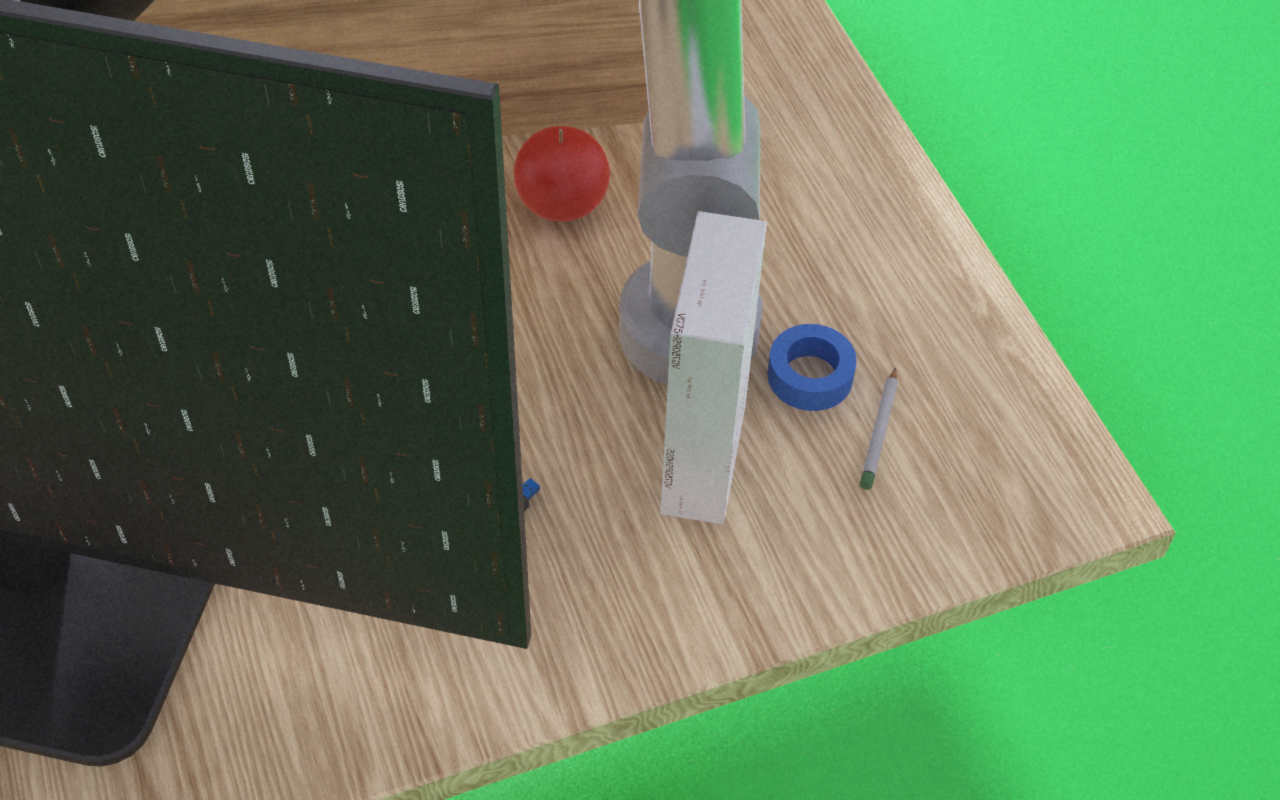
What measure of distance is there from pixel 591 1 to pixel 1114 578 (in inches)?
39.43

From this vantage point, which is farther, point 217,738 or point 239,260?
point 217,738

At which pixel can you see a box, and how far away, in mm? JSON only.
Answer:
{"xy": [710, 365], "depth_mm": 888}

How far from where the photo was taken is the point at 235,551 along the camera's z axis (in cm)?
85.5

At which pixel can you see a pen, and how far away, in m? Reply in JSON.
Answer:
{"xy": [879, 431], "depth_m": 1.037}

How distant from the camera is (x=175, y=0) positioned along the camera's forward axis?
105.6 cm

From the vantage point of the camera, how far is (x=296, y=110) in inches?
23.43

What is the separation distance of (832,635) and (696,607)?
7.7cm

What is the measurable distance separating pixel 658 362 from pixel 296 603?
0.839 feet

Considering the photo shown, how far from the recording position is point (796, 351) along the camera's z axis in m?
1.072

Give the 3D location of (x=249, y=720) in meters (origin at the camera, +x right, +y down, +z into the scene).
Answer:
(-0.207, 0.170, 0.924)

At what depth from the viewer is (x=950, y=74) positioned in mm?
2291

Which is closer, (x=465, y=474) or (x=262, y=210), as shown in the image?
(x=262, y=210)

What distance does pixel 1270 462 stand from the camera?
1926mm

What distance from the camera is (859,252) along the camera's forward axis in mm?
1132

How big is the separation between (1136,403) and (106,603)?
1.334 metres

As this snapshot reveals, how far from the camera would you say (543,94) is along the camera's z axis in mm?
1164

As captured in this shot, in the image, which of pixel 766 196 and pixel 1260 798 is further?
pixel 1260 798

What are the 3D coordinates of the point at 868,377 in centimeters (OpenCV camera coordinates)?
(14.1, -1.4, 107.1)
